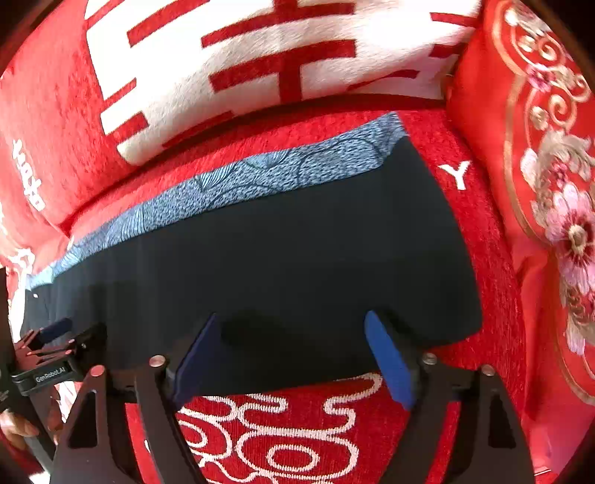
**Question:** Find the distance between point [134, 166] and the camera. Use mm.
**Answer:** 208

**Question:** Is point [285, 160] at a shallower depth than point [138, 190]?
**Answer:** Yep

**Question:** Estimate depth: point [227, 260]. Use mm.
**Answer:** 149

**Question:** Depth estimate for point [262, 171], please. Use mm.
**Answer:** 156

